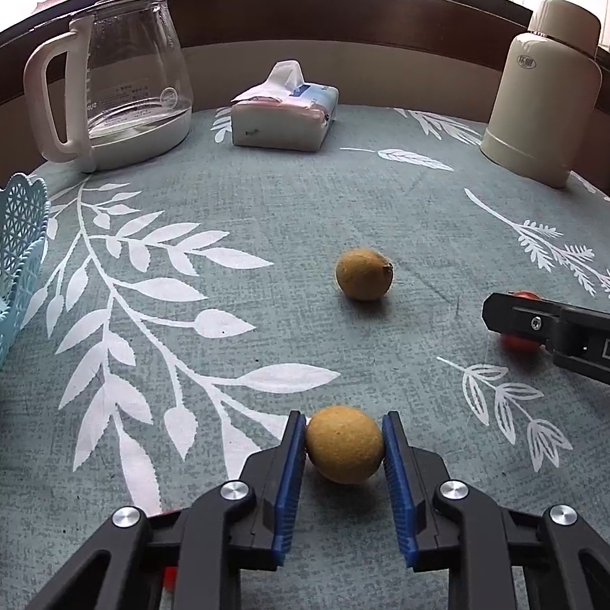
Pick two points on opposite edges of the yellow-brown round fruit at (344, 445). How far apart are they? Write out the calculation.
Real size ≈ 2.6 cm
Endpoints: (344, 405), (344, 485)
Size in the image = 485 - 405 = 80 px
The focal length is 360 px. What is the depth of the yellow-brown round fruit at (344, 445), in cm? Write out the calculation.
Depth = focal length · real size / size in the image = 360 · 2.6 / 80 = 11.7 cm
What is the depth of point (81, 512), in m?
0.097
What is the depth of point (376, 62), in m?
0.479
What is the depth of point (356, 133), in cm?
37.6
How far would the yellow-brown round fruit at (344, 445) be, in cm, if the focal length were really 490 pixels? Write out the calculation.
Depth = focal length · real size / size in the image = 490 · 2.6 / 80 = 15.9 cm
